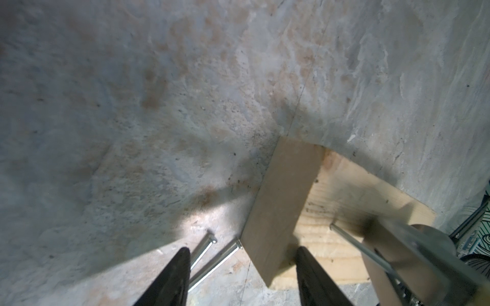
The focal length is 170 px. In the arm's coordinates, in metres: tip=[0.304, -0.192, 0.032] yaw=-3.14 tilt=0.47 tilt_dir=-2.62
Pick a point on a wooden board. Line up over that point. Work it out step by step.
Wooden board: at (317, 189)
Where the gripper would land: (226, 225)
Offset right in the image ≈ 0.038 m
Offset up in the image ≈ 0.033 m
Image right, in the arm's axes = (cos(yaw), sin(yaw)) = (cos(-3.14), sin(-3.14)) = (-1.000, -0.002)
Image up, in the arm's axes = (-sin(yaw), cos(yaw)) = (0.002, -1.000)
Move = offset right · image right + offset up · image up = 0.038 · (-1.000, -0.002) + 0.033 · (0.002, -1.000) = (-0.038, -0.033) m
Target = tip + move = (0.304, -0.192) + (-0.038, -0.033) = (0.266, -0.225) m
Length of the move = √((-0.038)² + (-0.033)²) = 0.050 m
Lined up before moving (within 0.02 m)? 0.050 ≥ 0.02, so no
